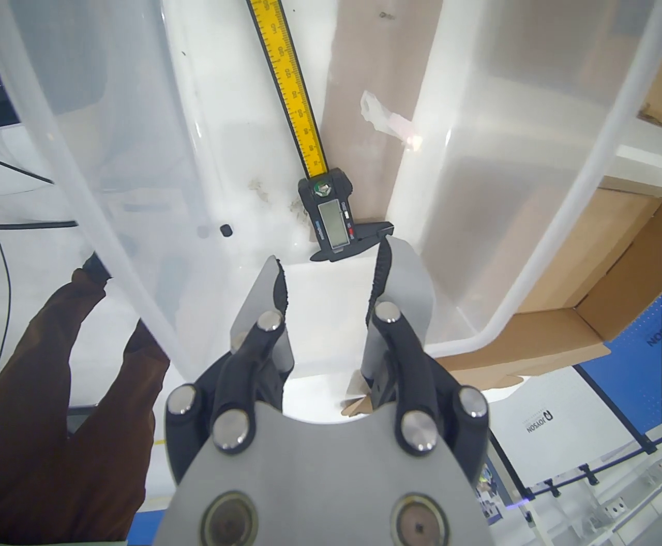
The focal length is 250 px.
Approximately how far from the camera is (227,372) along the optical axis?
7.2cm

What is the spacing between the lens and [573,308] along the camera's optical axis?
1.207ft

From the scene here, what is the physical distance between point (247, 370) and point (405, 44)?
0.181 metres

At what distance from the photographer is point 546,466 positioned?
2072 mm

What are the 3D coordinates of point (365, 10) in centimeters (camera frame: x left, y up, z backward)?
(-1.8, 13.3, -12.2)

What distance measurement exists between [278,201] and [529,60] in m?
0.163

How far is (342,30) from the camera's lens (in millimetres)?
126

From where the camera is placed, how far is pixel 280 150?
0.525 feet

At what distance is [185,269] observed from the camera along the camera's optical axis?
0.142 meters

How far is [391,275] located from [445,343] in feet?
0.325

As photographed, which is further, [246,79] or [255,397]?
[246,79]

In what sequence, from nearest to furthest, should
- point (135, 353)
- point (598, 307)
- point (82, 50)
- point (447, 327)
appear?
1. point (82, 50)
2. point (447, 327)
3. point (598, 307)
4. point (135, 353)

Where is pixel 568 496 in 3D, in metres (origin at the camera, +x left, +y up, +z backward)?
(-3.398, -3.328, -3.045)

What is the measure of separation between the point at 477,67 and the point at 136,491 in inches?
35.66

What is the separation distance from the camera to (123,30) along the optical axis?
0.088 meters

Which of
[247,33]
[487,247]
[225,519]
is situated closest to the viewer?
[225,519]

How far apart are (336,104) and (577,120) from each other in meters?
0.119

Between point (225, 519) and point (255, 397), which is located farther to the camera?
point (255, 397)

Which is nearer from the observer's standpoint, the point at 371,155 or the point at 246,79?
the point at 246,79

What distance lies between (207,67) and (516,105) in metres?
0.166

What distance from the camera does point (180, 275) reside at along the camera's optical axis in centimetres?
13.5

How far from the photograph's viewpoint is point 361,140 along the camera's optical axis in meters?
0.164

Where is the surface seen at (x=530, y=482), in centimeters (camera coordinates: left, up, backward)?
(-196.2, -215.3, -220.1)
